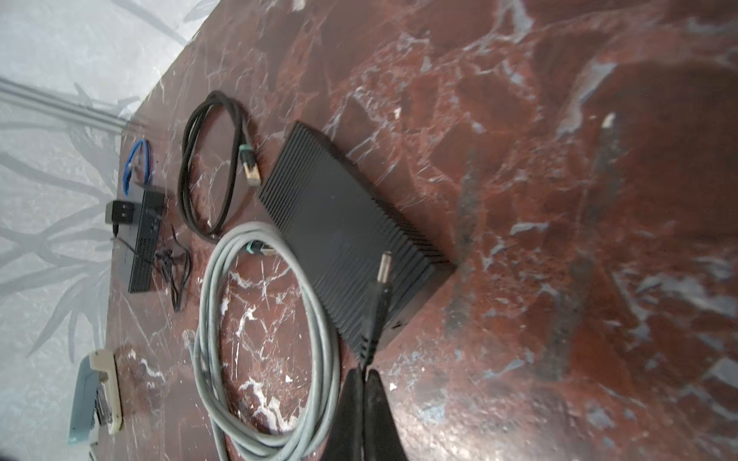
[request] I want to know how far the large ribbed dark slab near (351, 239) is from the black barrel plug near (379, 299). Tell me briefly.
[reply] roughly 66 millimetres
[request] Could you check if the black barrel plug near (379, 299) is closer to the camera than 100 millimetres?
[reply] yes
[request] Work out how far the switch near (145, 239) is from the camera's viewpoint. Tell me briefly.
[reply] 417 millimetres, roughly.
